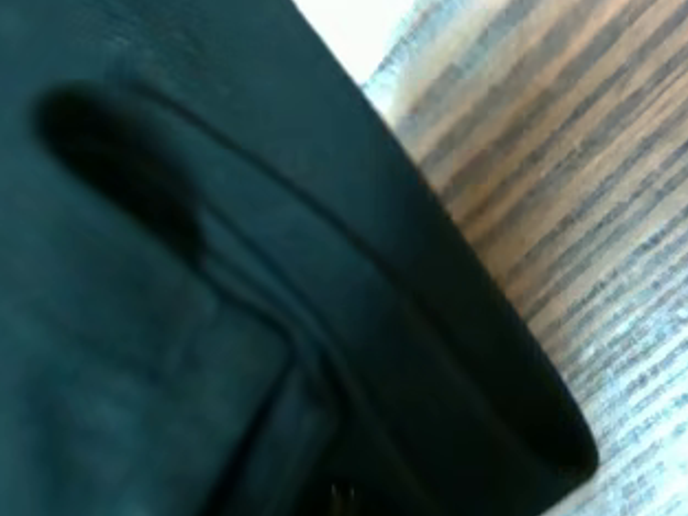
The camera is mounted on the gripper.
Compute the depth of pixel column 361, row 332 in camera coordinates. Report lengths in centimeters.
roughly 10.1 centimeters
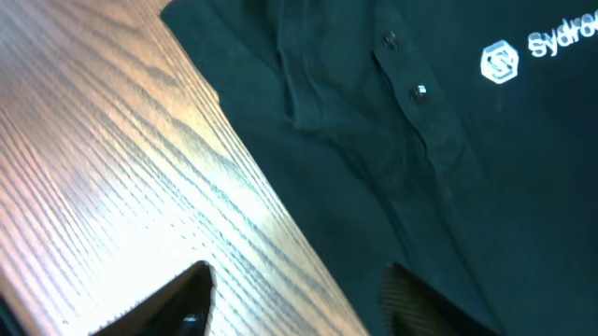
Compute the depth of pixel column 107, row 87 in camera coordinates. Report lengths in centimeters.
roughly 22.0 centimeters
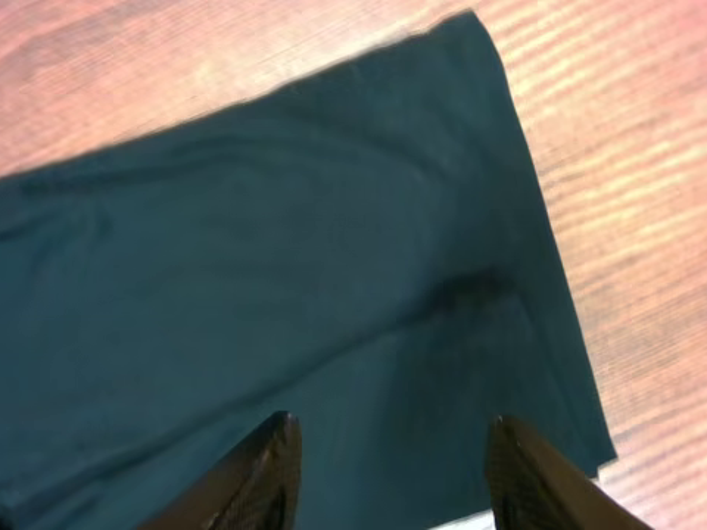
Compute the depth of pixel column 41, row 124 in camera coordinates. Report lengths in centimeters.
roughly 32.6 centimeters
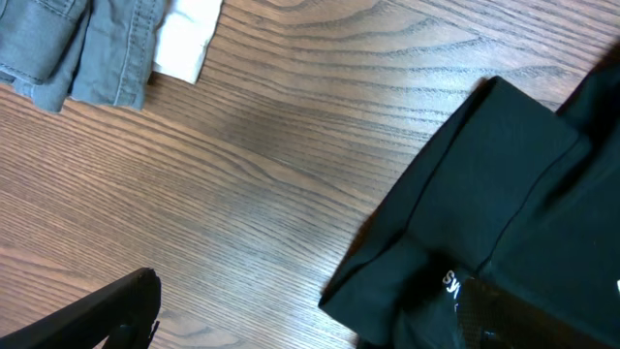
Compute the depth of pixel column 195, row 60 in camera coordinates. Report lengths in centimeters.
roughly 20.6 centimeters
